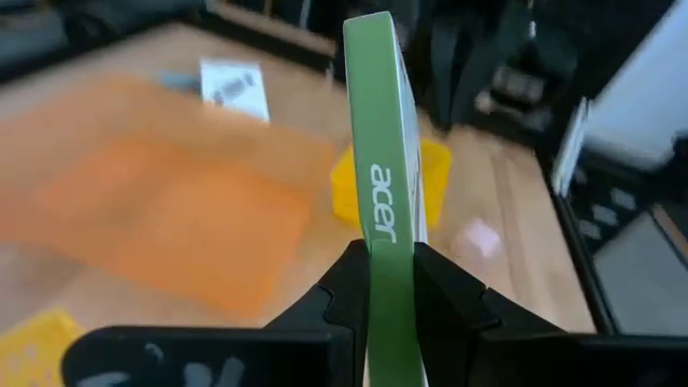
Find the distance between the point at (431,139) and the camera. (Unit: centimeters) 58.0 cm
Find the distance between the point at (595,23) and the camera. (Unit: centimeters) 51.0 cm
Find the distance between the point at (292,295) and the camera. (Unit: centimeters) 30.2 cm
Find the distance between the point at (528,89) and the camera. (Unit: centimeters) 29.5 cm
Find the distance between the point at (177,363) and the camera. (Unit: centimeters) 3.7 cm
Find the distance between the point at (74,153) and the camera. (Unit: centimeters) 34.8 cm
